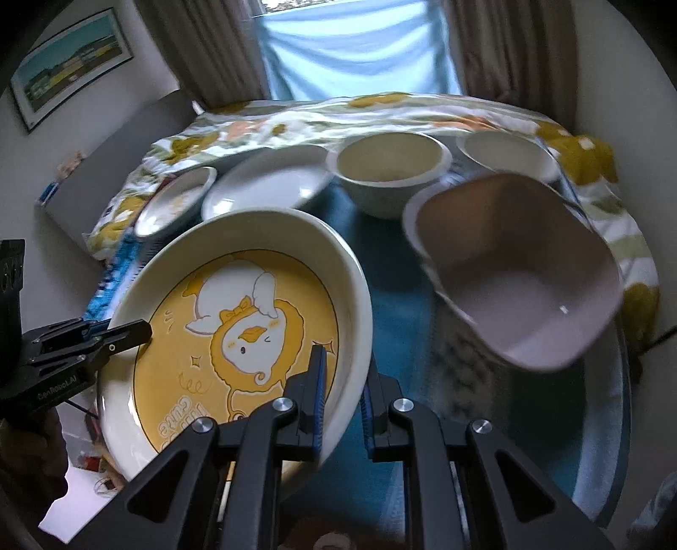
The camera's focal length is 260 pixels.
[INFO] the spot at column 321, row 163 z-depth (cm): 30
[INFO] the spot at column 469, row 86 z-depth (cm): 85
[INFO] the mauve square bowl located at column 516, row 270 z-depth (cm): 18
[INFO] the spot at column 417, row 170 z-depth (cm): 24
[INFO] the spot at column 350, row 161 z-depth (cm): 24
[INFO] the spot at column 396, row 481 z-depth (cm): 13
